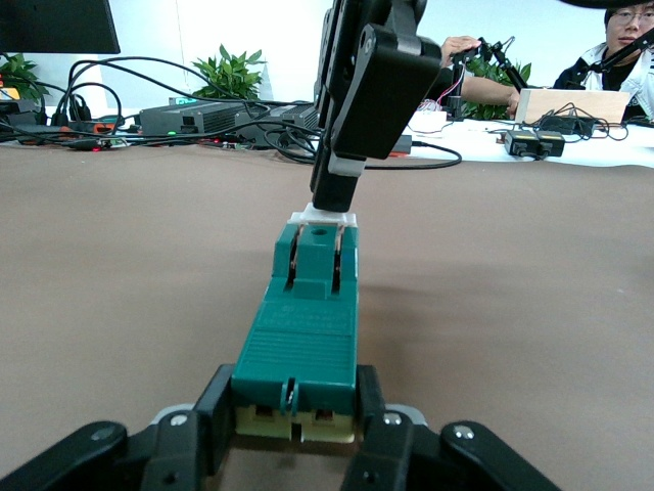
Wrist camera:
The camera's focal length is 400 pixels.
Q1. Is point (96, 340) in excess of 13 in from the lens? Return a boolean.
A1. false

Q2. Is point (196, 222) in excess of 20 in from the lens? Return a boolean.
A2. false

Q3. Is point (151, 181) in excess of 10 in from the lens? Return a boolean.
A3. true

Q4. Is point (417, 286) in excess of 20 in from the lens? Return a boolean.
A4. false

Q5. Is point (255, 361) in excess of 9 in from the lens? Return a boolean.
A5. false

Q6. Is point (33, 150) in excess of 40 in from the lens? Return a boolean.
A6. false

